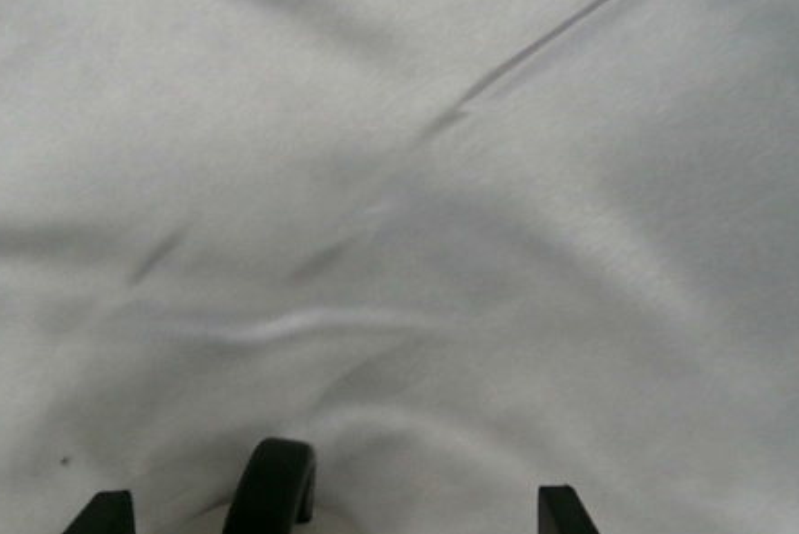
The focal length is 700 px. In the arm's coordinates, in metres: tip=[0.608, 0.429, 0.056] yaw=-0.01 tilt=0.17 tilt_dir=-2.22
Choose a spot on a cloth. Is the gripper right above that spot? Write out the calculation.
Cloth: at (483, 152)
Going straight down, the gripper lands at: (367, 392)
Gap right in the image ≈ 0.034 m
Gap up in the image ≈ 0.074 m
Image right, in the arm's axes = (cos(yaw), sin(yaw)) = (cos(-0.01), sin(-0.01)) = (1.000, -0.010)
Image up, in the arm's axes = (-sin(yaw), cos(yaw)) = (0.010, 1.000)
Move = gap right * image right + gap up * image up = 0.034 * (1.000, -0.010) + 0.074 * (0.010, 1.000) = (0.035, 0.074) m
Goal = tip + move = (0.608, 0.429) + (0.035, 0.074) = (0.643, 0.503) m
Distance to move = sqrt(0.035^2 + 0.074^2) = 0.082 m
Lined up (within 0.02 m)? 0.082 >= 0.02, so no
